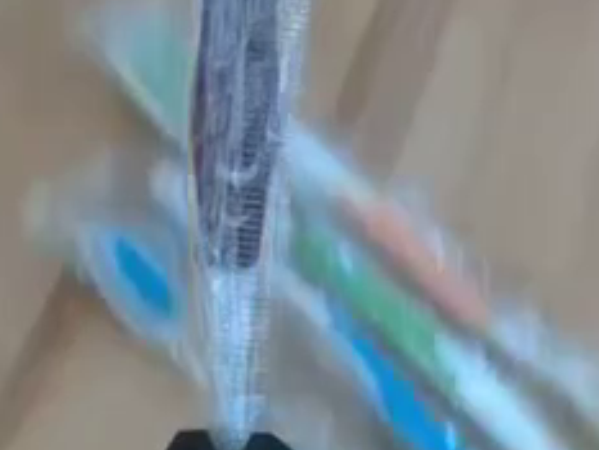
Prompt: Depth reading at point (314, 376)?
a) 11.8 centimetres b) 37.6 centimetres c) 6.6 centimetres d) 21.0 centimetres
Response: d

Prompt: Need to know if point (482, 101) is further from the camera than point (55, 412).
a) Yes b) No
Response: a

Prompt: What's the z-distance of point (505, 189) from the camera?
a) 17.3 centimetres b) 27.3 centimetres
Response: b

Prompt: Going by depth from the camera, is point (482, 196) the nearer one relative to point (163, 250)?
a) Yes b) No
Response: b

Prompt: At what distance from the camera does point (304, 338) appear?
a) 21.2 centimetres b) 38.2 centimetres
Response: a

